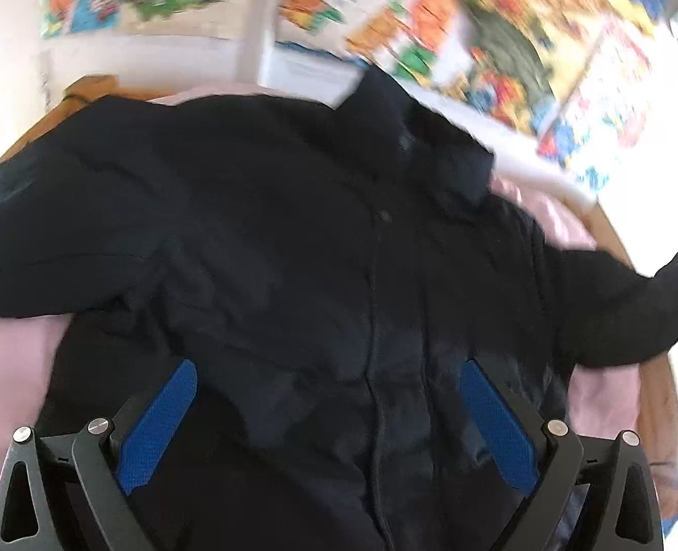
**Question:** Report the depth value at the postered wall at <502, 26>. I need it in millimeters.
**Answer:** Around 334 mm

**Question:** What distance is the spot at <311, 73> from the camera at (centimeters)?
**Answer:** Around 43.4 cm

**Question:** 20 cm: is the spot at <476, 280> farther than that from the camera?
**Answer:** Yes

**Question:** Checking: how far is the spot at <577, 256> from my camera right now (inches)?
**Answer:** Around 15.5 in

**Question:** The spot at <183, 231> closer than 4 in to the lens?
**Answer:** No

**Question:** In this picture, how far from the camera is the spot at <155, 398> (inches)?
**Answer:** Around 3.1 in

